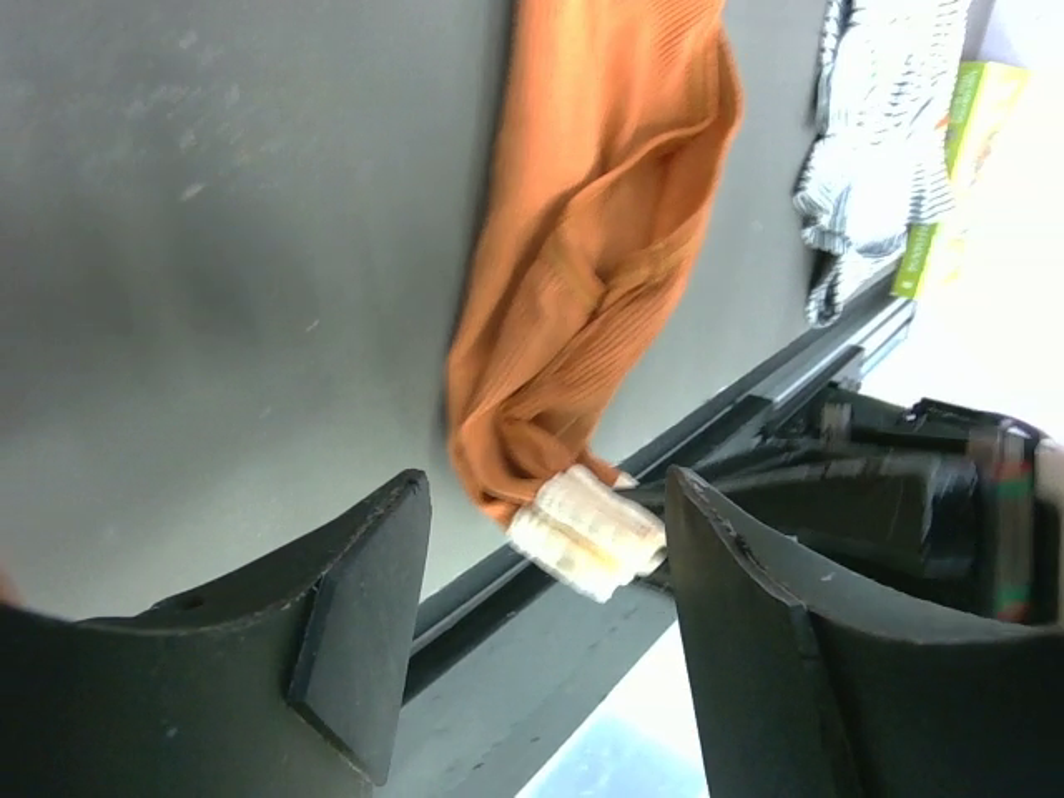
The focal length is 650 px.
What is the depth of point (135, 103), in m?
0.113
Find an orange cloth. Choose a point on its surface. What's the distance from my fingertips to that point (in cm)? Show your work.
Where the fingertips would meet: pixel (544, 483), depth ~ 14.9 cm
Orange cloth: pixel (622, 108), depth ~ 19.6 cm
Ahead = object depth - fingertip depth = 19.6 - 14.9 = 4.7 cm
Right of the fingertips ~ 2.4 cm
Down from the fingertips ~ -10.7 cm
Distance = sqrt(ahead**2 + right**2 + down**2) = sqrt(4.7**2 + 2.4**2 + (-10.7)**2) = 11.9 cm
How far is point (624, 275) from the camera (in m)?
0.193
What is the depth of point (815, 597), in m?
0.076
